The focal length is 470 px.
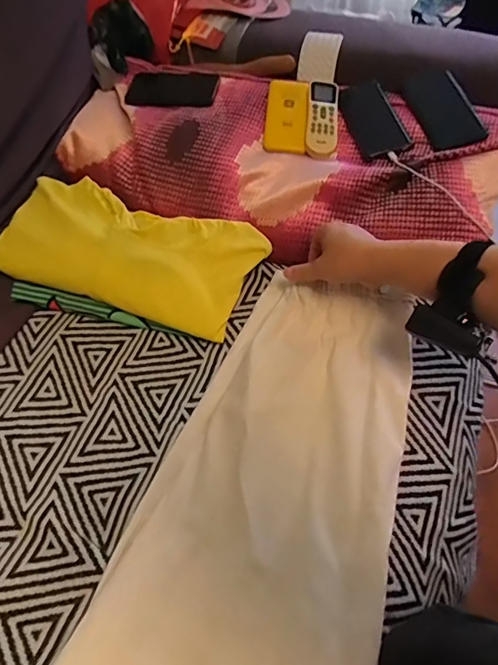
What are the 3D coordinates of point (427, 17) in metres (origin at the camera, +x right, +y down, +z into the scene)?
(0.863, -1.524, 2.252)

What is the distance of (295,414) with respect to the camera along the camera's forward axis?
534mm

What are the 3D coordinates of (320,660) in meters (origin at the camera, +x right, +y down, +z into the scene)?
(0.063, 0.289, 0.410)

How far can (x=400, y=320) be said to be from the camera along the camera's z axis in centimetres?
58.6

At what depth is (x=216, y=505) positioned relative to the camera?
0.480m

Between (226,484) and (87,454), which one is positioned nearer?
(226,484)

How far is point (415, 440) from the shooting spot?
55.4 cm

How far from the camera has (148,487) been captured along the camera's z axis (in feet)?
1.763

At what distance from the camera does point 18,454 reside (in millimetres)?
567

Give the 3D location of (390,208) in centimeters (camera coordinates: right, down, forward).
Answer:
(20.0, -17.4, 65.6)

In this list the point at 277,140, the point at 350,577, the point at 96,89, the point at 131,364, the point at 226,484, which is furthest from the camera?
the point at 96,89

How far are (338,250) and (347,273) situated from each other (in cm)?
2.8

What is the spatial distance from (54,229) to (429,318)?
0.506m

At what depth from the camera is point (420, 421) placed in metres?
0.566

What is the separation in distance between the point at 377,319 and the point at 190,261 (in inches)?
10.14

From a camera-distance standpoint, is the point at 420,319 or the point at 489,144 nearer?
the point at 420,319

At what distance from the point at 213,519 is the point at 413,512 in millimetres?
219

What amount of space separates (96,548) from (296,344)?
1.061 feet

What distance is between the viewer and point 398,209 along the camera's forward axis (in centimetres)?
65.3

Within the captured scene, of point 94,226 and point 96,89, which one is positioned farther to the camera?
point 96,89

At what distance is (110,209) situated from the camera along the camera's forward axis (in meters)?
0.679

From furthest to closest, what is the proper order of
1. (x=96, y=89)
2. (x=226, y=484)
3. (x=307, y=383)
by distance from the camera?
(x=96, y=89), (x=307, y=383), (x=226, y=484)

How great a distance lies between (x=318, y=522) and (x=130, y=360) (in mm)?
329
